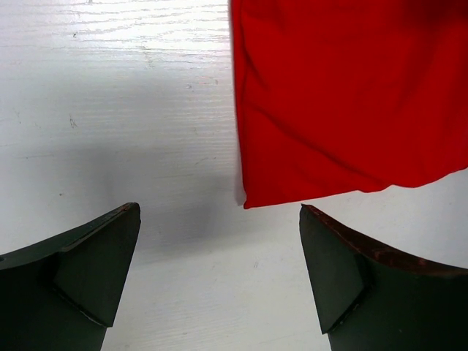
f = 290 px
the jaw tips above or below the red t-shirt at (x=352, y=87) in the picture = below
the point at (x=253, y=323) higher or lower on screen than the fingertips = lower
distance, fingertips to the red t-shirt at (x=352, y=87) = 13.7 centimeters
